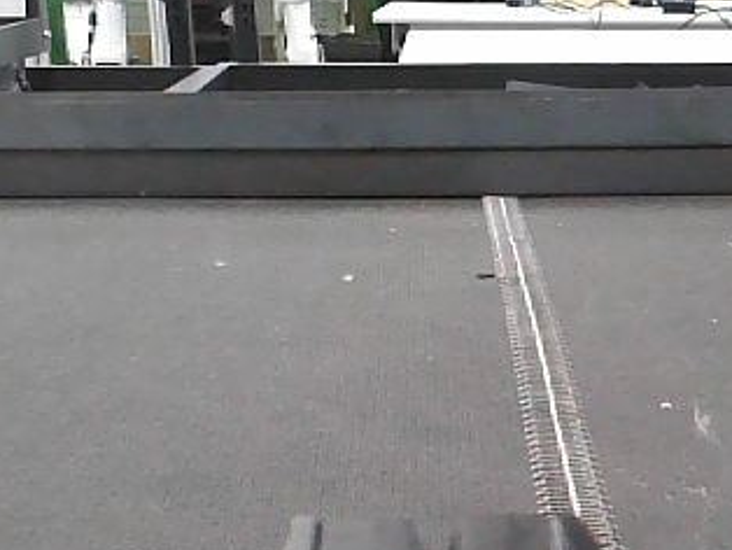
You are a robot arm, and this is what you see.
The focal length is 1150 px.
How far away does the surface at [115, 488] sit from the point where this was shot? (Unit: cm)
47.6 cm
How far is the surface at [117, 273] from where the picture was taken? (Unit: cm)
75.1 cm
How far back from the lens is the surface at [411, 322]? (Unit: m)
0.650 m
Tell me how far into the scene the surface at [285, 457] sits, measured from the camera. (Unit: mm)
498 mm
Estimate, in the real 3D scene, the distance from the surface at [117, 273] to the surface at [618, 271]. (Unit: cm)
32.2 cm
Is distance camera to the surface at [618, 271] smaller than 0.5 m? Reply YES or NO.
NO
